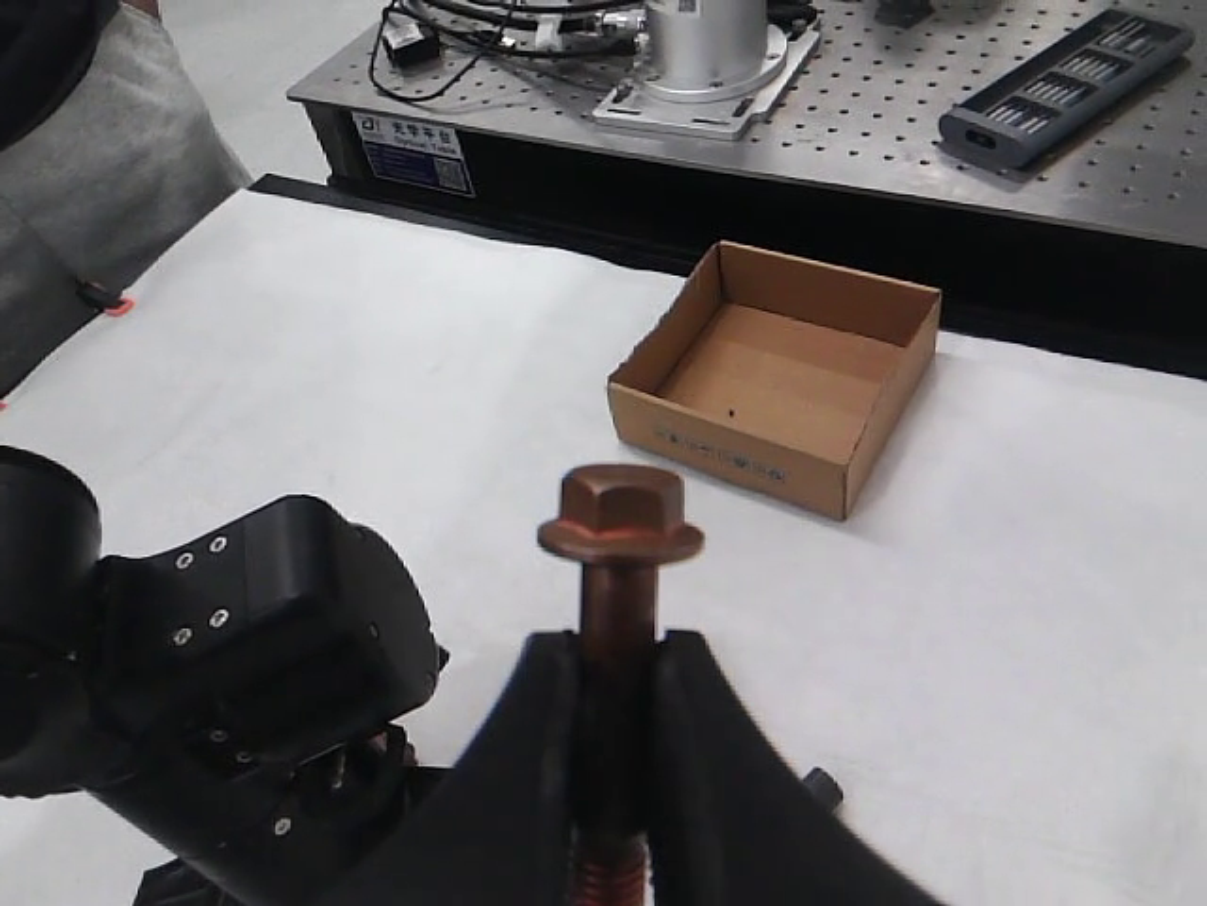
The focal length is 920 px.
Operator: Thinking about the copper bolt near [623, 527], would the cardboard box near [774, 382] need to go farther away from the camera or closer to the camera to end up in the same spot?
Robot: Closer
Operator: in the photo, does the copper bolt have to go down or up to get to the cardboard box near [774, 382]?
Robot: Up
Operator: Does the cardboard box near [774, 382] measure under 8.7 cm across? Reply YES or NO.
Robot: NO
